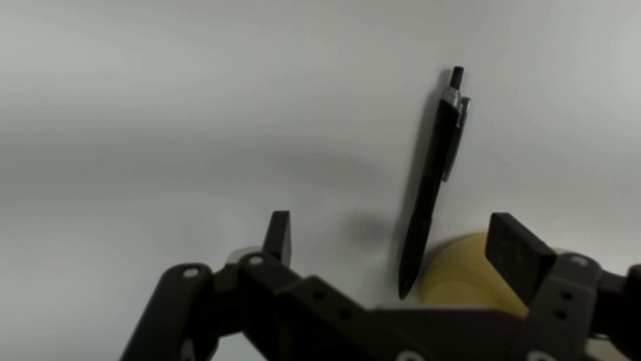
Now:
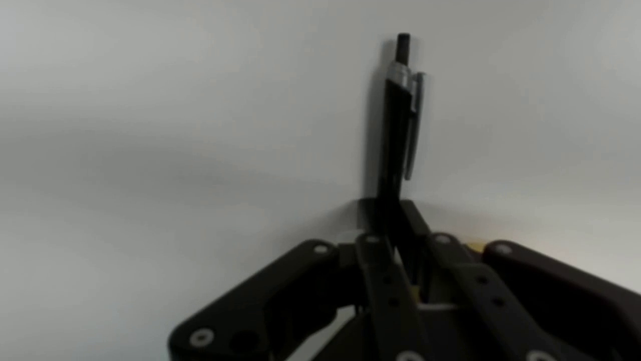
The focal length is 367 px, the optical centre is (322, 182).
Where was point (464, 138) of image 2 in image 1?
[492, 154]
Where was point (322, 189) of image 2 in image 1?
[372, 183]
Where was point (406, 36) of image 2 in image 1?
[461, 68]
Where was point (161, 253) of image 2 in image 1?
[222, 225]
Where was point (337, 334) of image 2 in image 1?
on the gripper
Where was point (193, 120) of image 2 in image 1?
[279, 113]
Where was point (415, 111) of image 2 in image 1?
[459, 127]
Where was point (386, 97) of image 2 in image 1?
[438, 113]
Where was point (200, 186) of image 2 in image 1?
[270, 169]
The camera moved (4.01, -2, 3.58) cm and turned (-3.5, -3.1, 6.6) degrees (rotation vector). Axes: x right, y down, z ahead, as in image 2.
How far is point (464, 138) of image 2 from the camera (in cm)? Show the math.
Match in image 1: (492, 154)
Lens distortion: small
With the camera's turn undone = (492, 154) rotated by (3.5, 3.1, -6.6) degrees = (512, 109)
Shift in x = 512 - 464 = 48 px
Pixels from centre = 512 - 322 = 190 px
Depth = (focal length * move right - pixels from centre * move ahead) / shift = (367 * 4.01 - 190 * 3.58) / 48 = (1471.67 - 680.2) / 48 = 791.47 / 48 = 16.5 cm
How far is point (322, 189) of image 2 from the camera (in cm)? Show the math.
Match in image 1: (372, 183)
Lens distortion: small
With the camera's turn undone = (372, 183) rotated by (3.5, 3.1, -6.6) degrees = (391, 154)
Shift in x = 391 - 322 = 69 px
Pixels from centre = 391 - 322 = 69 px
Depth = (focal length * move right - pixels from centre * move ahead) / shift = (367 * 4.01 - 69 * 3.58) / 69 = (1471.67 - 247.02) / 69 = 1224.65 / 69 = 17.7 cm
